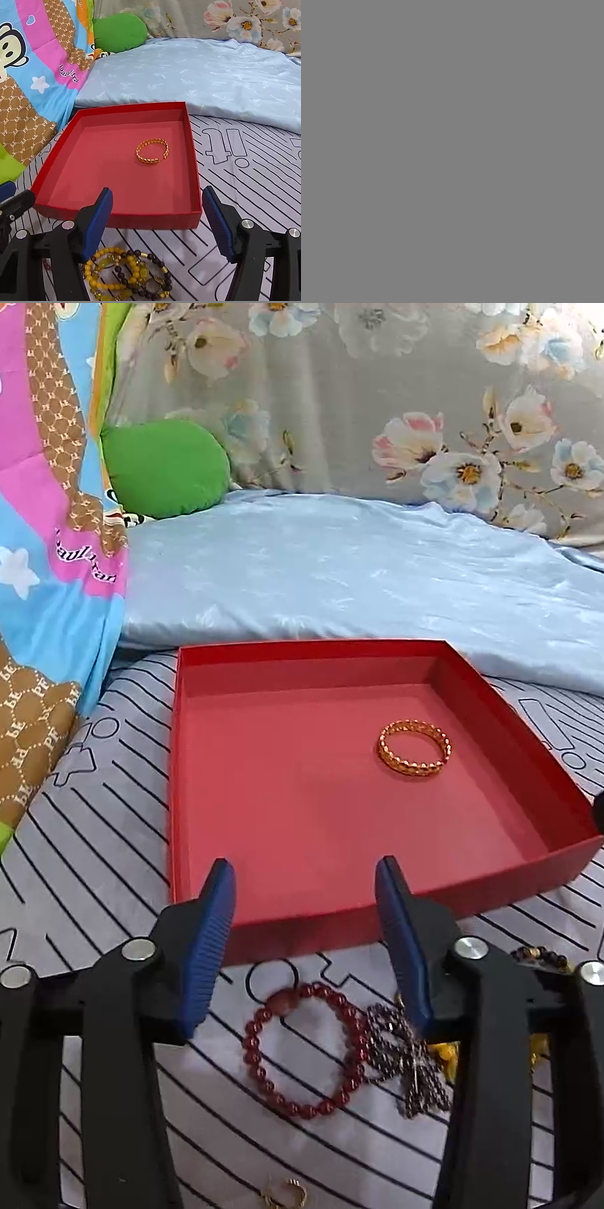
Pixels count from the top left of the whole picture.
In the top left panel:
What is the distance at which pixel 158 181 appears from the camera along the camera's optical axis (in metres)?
0.260

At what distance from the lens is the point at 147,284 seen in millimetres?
153

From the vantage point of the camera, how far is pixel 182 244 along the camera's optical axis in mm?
185

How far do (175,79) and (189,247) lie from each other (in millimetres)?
427

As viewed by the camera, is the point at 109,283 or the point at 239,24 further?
the point at 239,24

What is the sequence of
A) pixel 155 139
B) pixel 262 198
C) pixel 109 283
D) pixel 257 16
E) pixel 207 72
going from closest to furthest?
1. pixel 109 283
2. pixel 262 198
3. pixel 155 139
4. pixel 207 72
5. pixel 257 16

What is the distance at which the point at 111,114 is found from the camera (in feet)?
1.199

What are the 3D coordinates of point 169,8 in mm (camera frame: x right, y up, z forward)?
(101, 846, 764)

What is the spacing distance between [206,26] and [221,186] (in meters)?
0.998

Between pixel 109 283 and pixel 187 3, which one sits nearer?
pixel 109 283

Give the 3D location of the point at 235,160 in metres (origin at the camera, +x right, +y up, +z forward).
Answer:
(0.146, -0.017, 0.269)

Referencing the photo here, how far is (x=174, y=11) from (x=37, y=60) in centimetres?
82.3

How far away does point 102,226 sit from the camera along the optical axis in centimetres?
9.2

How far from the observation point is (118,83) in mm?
474

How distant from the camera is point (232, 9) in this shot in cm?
64.0

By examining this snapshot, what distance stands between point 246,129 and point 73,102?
452 mm

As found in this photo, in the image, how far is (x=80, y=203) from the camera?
0.798 feet
